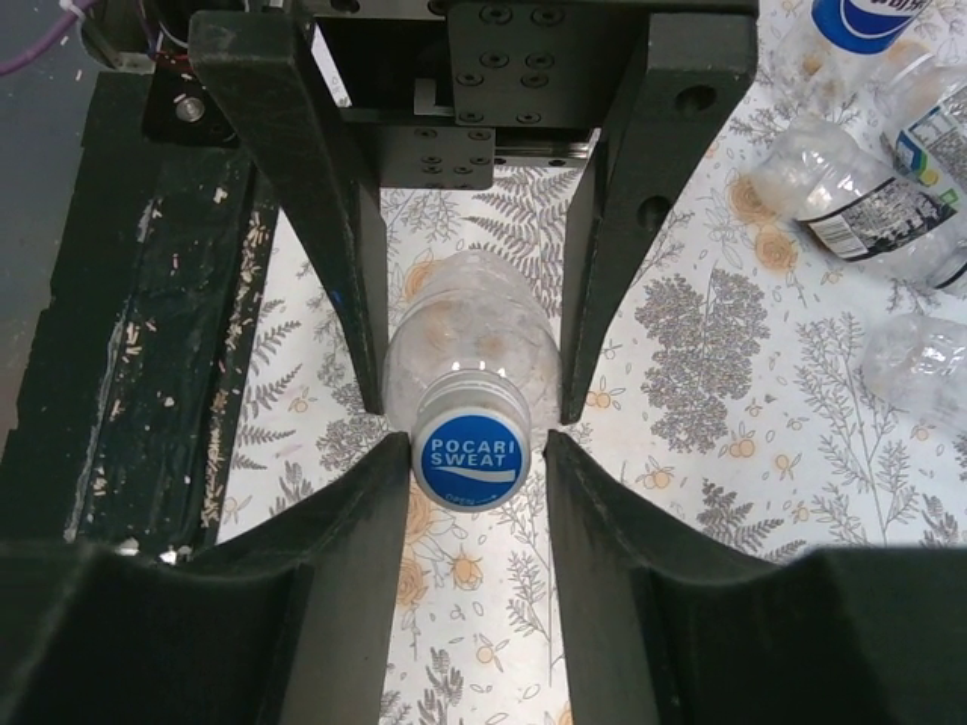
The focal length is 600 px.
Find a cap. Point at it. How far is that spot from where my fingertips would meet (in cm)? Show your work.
Where the fingertips would meet: at (478, 445), depth ≈ 14.9 cm
Cap: at (472, 458), depth ≈ 14.4 cm
Forward = object depth - fingertip depth = 14.4 - 14.9 = -0.5 cm
Right of the fingertips ≈ -0.2 cm
Down from the fingertips ≈ 0.3 cm
Total distance = sqrt(forward^2 + right^2 + down^2) = sqrt((-0.5)^2 + (-0.2)^2 + 0.3^2) = 0.6 cm
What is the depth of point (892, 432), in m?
0.382
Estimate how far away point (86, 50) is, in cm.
44.1
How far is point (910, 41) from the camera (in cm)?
46.1
